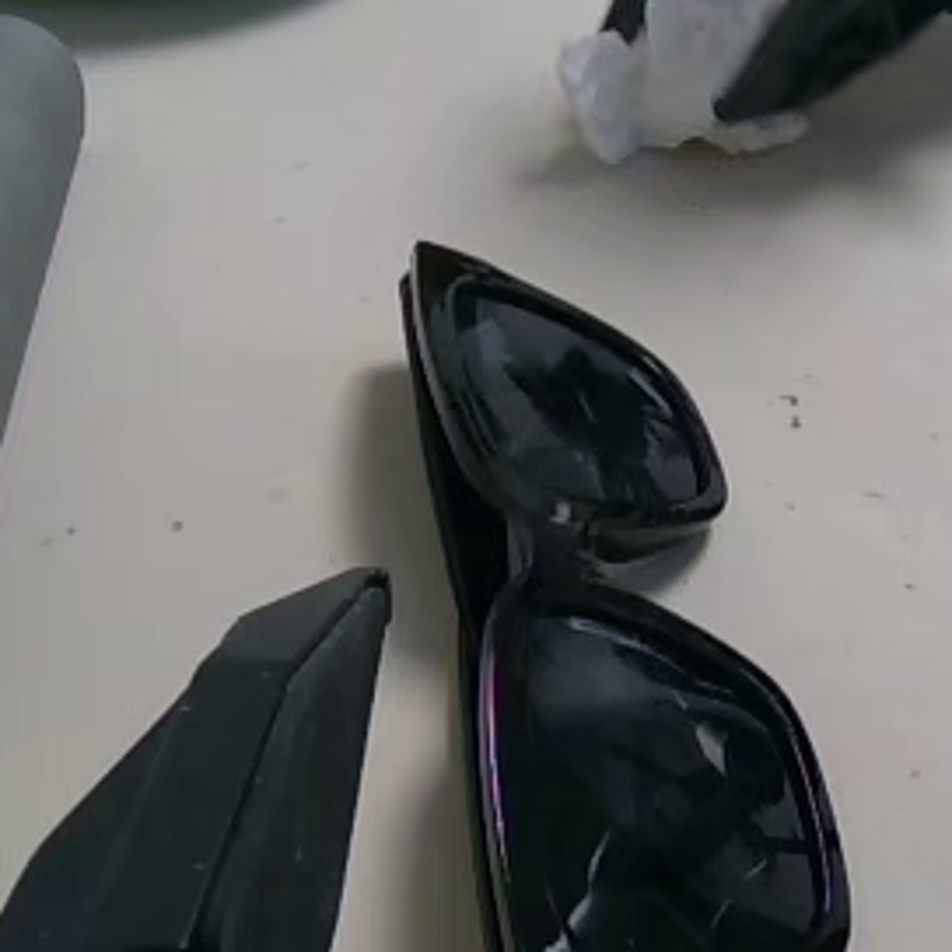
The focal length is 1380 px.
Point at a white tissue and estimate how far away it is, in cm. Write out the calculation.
Position in the image: (642, 92)
Edges: (562, 63), (756, 36)
Size in the image = √((756 - 562)² + (63 - 36)²) = 196 px
Real size ≈ 4.4 cm
Distance = focal length × real size / size in the image = 1380 × 4.4 / 196 = 31.0 cm
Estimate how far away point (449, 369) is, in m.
0.221
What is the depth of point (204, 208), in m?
0.280
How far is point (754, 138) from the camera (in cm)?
31.5
